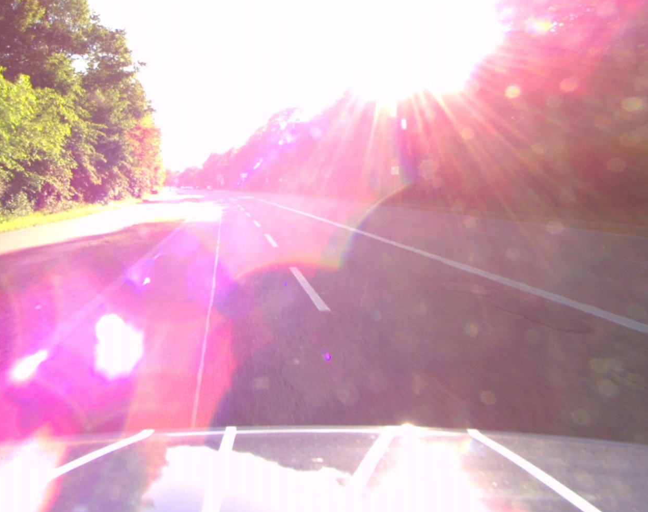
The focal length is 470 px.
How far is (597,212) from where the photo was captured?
22660 mm

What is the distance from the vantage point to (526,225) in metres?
17.8

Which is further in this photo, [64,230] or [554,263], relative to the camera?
[64,230]

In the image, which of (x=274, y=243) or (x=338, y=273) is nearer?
(x=338, y=273)

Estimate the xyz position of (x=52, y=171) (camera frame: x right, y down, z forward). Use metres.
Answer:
(-15.07, -4.54, 23.42)

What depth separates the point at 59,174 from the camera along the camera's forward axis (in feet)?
77.4

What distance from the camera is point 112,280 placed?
8076 millimetres

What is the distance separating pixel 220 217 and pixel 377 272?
16.0 m

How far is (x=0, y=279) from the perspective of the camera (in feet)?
25.5

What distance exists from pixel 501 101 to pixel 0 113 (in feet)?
66.8

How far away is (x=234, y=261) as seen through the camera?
33.2 feet

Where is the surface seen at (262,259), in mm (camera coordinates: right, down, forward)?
(-1462, 62, 10466)

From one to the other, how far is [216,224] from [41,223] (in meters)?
7.24

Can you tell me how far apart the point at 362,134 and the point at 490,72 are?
3052 cm

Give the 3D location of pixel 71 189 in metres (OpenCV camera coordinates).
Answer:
(-16.16, -4.10, 27.28)

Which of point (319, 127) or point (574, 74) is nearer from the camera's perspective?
point (574, 74)

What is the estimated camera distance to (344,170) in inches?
2140

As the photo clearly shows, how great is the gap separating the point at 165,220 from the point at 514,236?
14298 mm

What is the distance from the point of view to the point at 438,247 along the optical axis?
1234cm

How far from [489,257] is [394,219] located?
31.9 ft

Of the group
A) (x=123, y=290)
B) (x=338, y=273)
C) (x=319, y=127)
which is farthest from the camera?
(x=319, y=127)

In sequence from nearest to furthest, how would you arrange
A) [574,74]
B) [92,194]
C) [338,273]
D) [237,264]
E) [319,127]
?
[338,273] < [237,264] < [574,74] < [92,194] < [319,127]

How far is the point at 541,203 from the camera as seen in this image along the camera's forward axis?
26234mm
